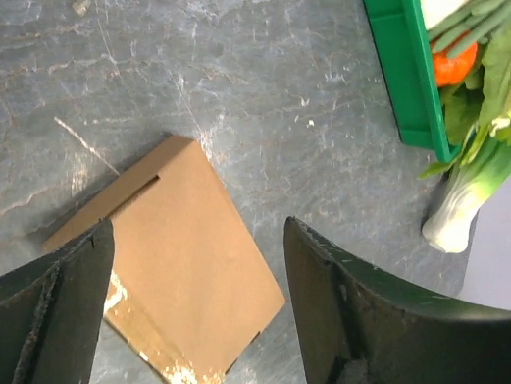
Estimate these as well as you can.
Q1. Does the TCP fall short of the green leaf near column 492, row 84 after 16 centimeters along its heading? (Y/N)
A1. Y

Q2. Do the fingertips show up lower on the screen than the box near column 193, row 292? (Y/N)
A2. N.

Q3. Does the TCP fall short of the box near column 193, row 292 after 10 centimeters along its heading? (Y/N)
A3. N

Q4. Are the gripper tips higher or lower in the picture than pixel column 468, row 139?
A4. The gripper tips are lower in the picture.

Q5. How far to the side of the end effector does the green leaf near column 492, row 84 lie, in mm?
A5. I'd say 326 millimeters to the right.

